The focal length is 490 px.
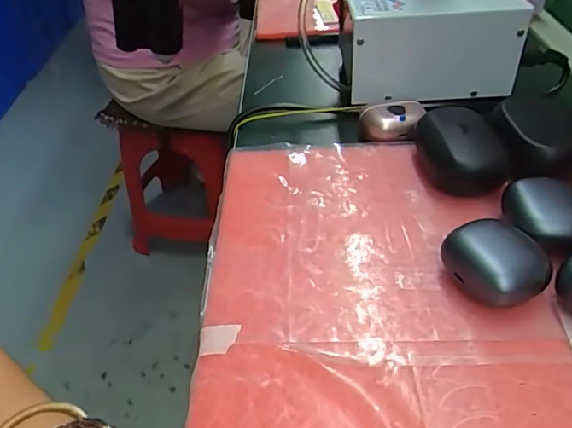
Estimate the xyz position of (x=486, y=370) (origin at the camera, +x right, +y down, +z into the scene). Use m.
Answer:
(0.105, 0.082, 0.260)

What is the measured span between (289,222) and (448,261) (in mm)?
114

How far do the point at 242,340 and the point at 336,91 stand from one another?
30.7 centimetres

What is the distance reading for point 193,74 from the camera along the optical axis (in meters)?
0.929

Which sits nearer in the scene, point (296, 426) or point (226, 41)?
point (296, 426)

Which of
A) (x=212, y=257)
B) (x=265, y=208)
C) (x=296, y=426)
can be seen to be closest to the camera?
(x=296, y=426)

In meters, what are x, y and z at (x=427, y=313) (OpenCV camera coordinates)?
(0.083, 0.058, 0.290)

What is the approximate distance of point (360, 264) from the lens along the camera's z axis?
0.318 metres

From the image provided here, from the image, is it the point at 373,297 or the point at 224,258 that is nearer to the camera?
the point at 373,297

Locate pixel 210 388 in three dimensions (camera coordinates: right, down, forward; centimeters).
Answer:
(-4.0, 9.3, 26.3)

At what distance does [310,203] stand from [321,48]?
301 mm

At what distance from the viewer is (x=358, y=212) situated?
0.360 metres

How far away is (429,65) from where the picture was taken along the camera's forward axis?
0.465m

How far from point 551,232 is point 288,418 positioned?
0.197 metres

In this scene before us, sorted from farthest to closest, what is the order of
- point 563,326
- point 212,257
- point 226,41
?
point 226,41
point 212,257
point 563,326

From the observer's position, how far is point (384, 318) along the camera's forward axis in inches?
11.37

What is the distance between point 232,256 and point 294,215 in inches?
2.23

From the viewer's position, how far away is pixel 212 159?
43.85 inches

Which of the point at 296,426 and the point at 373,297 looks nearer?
the point at 296,426

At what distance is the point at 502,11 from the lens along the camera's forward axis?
0.411 meters

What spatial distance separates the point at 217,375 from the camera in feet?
0.878

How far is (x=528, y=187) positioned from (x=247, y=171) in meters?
0.210

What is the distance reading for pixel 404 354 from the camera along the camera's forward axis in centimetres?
27.1
